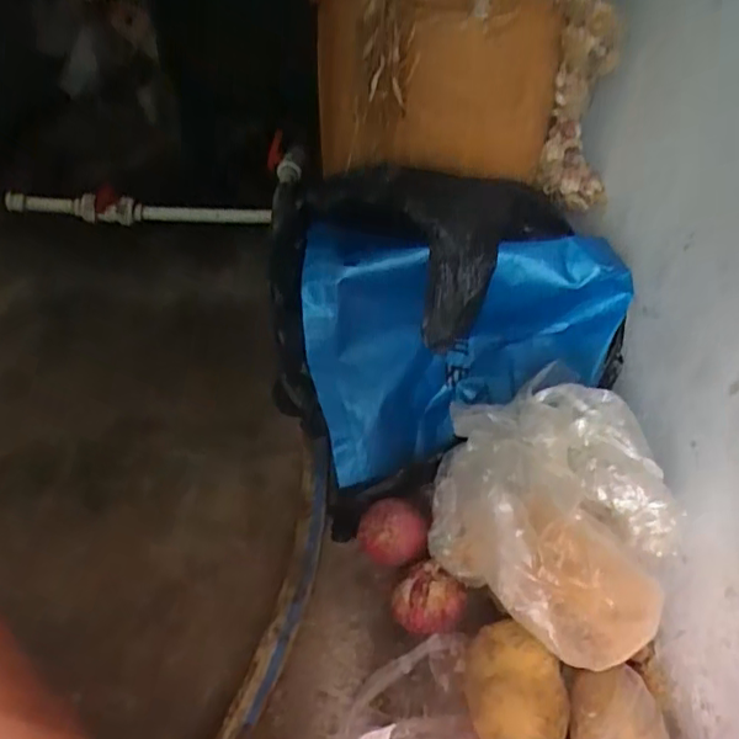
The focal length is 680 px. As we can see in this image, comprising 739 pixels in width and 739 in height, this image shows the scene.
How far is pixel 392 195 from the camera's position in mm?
774

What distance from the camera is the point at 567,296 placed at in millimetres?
784

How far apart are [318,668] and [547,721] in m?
0.21

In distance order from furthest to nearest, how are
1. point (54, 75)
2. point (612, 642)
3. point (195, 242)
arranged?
1. point (54, 75)
2. point (195, 242)
3. point (612, 642)

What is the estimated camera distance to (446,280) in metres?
0.73

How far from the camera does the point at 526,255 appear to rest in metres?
0.75

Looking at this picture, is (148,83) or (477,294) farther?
(148,83)

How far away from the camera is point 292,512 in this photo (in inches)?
30.18

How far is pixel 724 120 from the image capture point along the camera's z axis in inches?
31.30

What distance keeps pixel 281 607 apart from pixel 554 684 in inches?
10.52

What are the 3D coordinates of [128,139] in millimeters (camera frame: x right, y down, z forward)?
(-456, -435, 1294)

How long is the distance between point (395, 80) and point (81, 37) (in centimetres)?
81.8

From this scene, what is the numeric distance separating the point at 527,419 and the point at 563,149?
0.48 meters

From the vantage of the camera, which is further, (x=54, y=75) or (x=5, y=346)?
(x=54, y=75)

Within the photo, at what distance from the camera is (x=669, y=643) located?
0.67m

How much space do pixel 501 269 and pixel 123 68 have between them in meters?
0.78

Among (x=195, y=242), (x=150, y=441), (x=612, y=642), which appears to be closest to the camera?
(x=612, y=642)

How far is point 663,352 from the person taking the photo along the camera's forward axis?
755mm

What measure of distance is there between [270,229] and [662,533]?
0.78 metres

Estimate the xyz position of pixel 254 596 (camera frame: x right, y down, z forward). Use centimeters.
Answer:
(-12.1, 23.9, 71.8)

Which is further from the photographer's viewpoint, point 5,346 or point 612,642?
point 5,346

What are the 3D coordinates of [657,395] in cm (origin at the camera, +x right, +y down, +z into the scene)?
(31.8, 2.9, 75.6)

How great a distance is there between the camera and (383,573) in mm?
726
